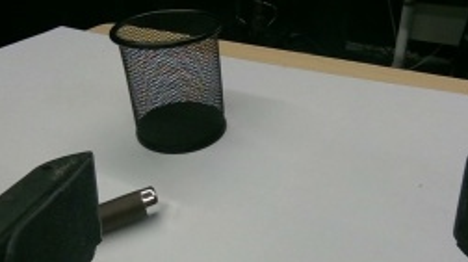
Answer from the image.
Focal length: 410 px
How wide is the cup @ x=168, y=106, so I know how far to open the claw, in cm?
roughly 7.2 centimetres

